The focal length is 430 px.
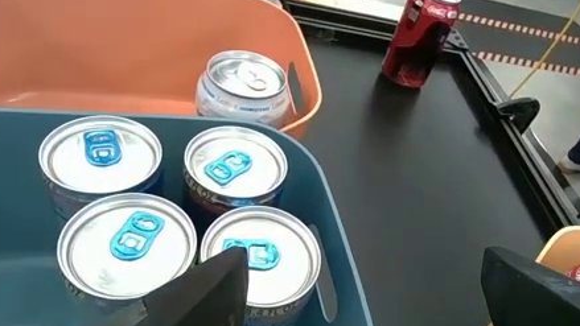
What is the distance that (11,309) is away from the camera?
0.911ft

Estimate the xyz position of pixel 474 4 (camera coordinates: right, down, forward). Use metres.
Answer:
(1.370, -1.171, 3.130)

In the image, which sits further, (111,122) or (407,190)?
(407,190)

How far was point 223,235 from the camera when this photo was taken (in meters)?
0.189

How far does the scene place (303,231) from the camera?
0.197 m

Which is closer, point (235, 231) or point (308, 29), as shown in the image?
point (235, 231)

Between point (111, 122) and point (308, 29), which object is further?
point (308, 29)

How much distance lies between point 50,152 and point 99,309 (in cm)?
8.0

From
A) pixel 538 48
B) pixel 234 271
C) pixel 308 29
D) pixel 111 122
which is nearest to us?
pixel 234 271

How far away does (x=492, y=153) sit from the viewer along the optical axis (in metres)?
0.520

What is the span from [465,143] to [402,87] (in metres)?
0.118

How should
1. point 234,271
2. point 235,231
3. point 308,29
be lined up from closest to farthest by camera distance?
point 234,271 → point 235,231 → point 308,29

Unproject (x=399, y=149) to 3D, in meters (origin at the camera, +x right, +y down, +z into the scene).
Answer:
(0.126, -0.015, 0.484)

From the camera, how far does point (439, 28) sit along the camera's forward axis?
49.8cm

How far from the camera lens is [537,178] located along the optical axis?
18.73 inches

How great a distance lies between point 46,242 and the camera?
0.299 metres

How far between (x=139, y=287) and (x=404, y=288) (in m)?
0.249

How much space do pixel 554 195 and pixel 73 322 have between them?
1.574 ft

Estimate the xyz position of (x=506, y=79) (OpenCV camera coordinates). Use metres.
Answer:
(1.241, -0.477, 2.384)

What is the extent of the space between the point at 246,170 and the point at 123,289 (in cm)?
8.2

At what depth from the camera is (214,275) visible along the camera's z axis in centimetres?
8.7

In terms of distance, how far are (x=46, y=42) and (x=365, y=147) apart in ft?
1.061

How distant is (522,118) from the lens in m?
0.559
